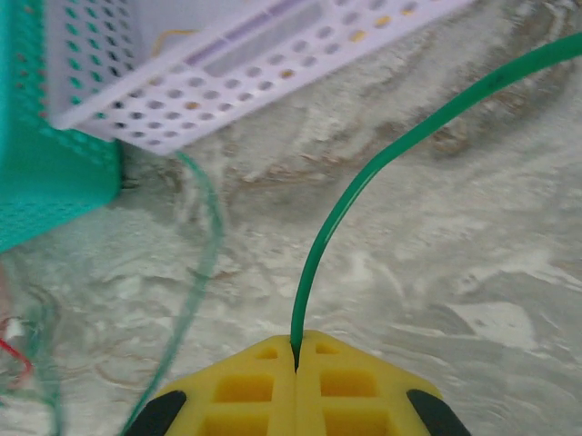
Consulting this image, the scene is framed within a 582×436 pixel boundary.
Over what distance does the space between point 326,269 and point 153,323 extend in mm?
129

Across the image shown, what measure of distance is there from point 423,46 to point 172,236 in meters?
0.203

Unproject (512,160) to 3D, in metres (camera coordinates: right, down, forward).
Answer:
(0.110, -0.029, 0.176)

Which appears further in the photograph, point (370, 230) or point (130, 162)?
point (130, 162)

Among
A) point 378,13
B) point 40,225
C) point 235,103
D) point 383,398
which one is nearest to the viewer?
point 383,398

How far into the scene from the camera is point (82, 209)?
269 millimetres

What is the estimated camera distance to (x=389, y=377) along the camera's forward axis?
0.068 meters

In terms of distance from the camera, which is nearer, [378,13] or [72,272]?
[378,13]

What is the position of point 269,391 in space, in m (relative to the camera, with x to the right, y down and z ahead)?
(-0.004, 0.034, 0.070)

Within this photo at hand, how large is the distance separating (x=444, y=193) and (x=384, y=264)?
0.049 m

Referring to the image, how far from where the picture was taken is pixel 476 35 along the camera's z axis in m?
0.195

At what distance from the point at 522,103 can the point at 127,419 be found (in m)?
0.304

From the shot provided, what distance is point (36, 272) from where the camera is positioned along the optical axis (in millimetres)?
303

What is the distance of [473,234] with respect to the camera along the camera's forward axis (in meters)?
0.176

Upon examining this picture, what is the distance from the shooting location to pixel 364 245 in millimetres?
197

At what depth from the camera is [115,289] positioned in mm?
264

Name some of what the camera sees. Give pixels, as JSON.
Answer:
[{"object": "green cable", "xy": [351, 193]}]

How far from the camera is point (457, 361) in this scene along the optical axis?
168mm
